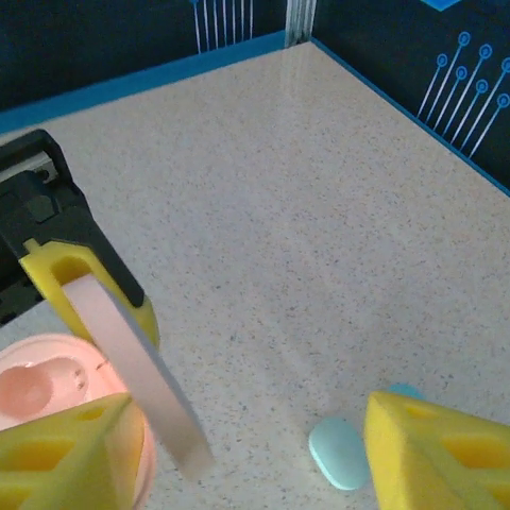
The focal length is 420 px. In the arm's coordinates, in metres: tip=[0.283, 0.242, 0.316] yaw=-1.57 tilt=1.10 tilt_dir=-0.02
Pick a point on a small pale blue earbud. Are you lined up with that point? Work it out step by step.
Small pale blue earbud: at (342, 451)
Spot straight below the gripper: below the image
Error right in the image ~ 0.086 m
Error up in the image ~ 0.051 m
Image right, in the arm's axes = (cos(yaw), sin(yaw)) = (cos(-1.57), sin(-1.57)) = (0.001, -1.000)
Image up, in the arm's axes = (-sin(yaw), cos(yaw)) = (1.000, 0.001)
Move = error right * image right + error up * image up = 0.086 * (0.001, -1.000) + 0.051 * (1.000, 0.001) = (0.051, -0.086) m
New position = tip + move = (0.283, 0.242) + (0.051, -0.086) = (0.334, 0.156) m
Length of the move = sqrt(0.051**2 + (-0.086)**2) = 0.100 m
Lined up (within 0.02 m)? 0.100 >= 0.02, so no
